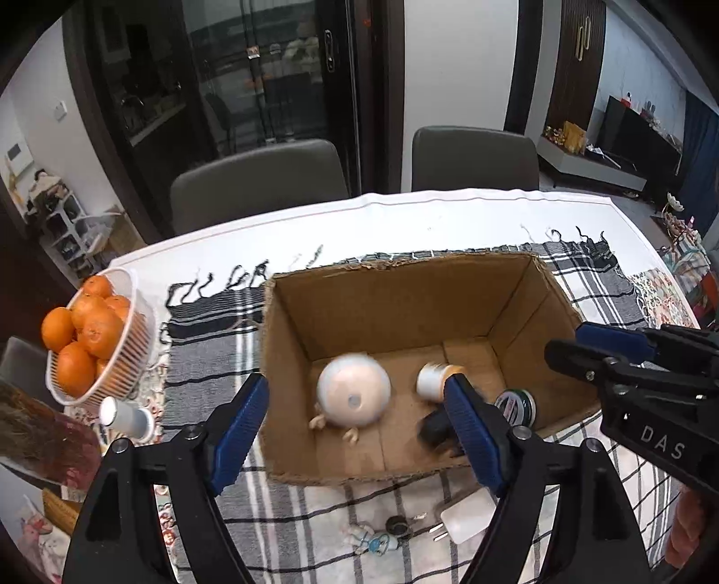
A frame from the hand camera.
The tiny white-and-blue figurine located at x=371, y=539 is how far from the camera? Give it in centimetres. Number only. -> 19.0
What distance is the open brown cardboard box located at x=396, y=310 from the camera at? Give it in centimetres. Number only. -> 25.3
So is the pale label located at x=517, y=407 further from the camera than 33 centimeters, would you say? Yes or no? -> no
